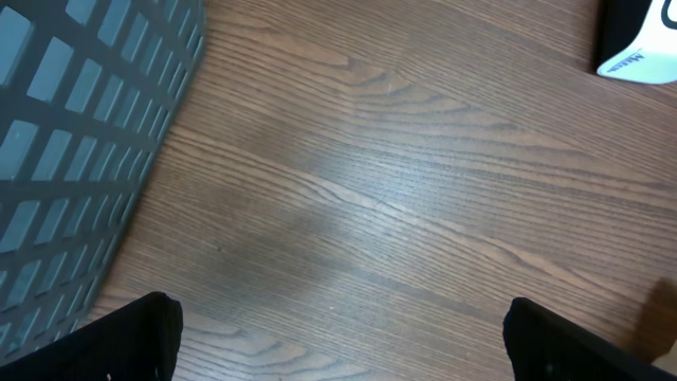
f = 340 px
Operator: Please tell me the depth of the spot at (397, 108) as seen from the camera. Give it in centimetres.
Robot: 34.6 cm
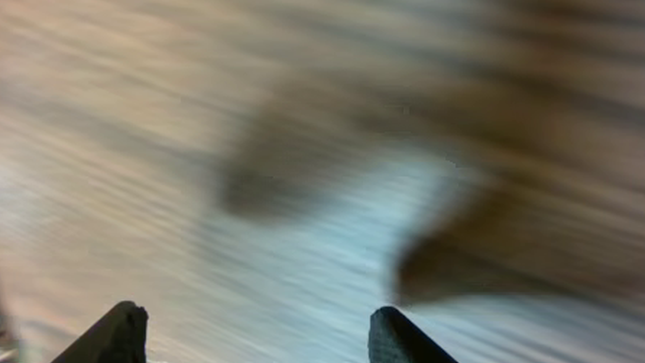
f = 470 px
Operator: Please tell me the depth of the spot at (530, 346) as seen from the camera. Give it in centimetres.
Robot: 10.1 cm
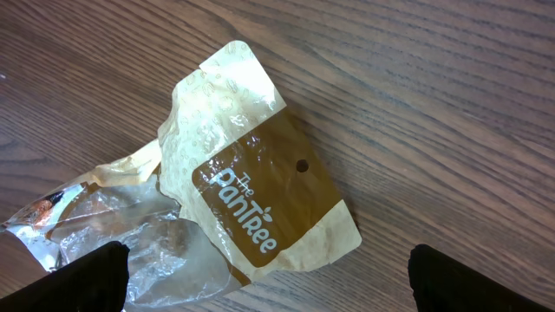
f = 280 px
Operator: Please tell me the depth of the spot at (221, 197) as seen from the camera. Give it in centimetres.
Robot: 15.3 cm
